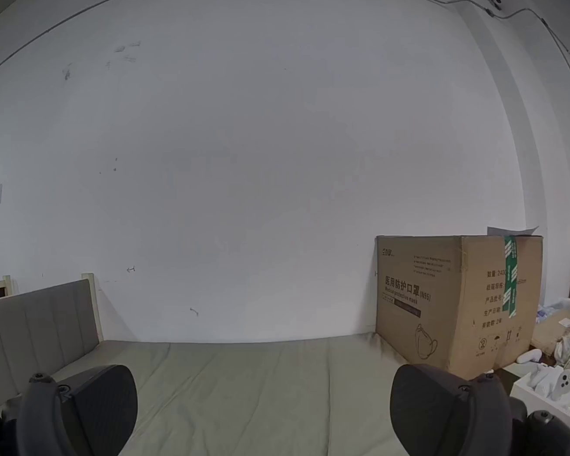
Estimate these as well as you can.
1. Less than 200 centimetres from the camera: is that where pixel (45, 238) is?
yep
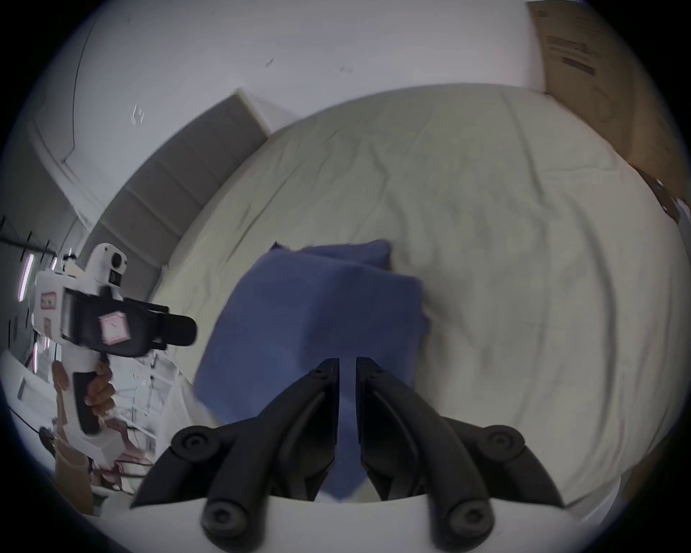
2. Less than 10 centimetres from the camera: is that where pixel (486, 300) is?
nope
